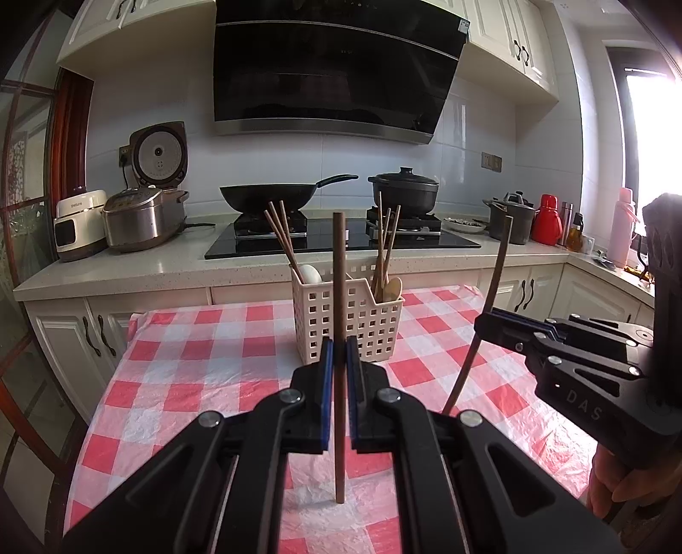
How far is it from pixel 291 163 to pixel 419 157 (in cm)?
61.3

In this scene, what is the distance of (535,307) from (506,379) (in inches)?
31.32

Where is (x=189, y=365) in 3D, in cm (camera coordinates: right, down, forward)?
(-24.4, 13.8, 36.0)

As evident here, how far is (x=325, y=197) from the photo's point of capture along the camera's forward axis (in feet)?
3.642

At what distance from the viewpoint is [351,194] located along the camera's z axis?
113.8cm

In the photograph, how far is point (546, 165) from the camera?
1.055 m

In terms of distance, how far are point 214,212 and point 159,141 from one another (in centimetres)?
40.0

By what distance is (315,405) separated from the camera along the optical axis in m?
0.076

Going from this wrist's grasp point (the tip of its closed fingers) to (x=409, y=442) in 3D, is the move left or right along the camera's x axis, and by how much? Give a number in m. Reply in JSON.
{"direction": "right", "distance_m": 0.018}

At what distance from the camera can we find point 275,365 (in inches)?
15.20

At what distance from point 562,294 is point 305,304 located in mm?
1272

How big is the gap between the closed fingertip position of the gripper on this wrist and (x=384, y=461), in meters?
0.201

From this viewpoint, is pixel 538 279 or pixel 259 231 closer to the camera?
pixel 259 231

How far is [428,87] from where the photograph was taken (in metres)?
0.805

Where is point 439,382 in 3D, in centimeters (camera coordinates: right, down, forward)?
(15.1, 15.3, 35.6)

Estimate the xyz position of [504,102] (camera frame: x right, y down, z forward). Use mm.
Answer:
(1016, -1099, 1104)

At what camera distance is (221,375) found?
0.353 metres

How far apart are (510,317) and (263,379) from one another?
32.9 centimetres

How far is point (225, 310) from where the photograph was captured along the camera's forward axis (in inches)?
20.93

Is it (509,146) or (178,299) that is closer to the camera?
(178,299)

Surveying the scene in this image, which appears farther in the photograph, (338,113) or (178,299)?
(338,113)

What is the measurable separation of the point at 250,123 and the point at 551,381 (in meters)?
1.064

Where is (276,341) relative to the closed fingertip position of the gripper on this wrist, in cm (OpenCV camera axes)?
(-11.1, 7.3, 31.5)

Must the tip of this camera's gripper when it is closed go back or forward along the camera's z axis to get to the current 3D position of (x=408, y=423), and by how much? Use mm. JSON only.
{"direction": "back", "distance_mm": 66}

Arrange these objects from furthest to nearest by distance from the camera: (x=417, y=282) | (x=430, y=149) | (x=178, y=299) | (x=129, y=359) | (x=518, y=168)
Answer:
(x=518, y=168), (x=430, y=149), (x=417, y=282), (x=178, y=299), (x=129, y=359)

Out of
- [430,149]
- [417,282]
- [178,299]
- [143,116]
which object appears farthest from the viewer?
[430,149]

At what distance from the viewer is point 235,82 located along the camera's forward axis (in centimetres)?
66.7
